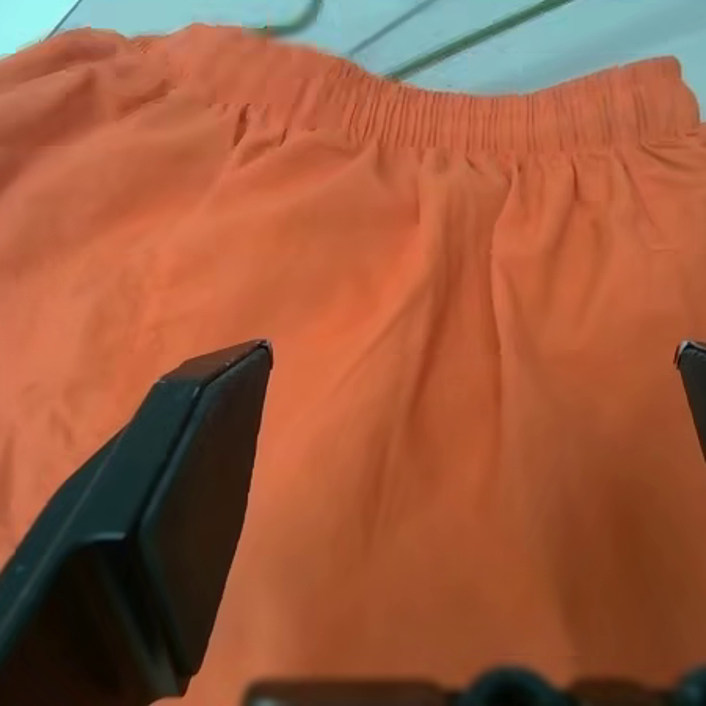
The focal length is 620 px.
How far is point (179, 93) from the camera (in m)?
0.234
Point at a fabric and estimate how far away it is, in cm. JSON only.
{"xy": [474, 275], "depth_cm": 19.7}
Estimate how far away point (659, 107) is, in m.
0.209
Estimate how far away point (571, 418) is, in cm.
17.2
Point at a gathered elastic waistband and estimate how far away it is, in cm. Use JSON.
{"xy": [300, 87], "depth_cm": 23.1}
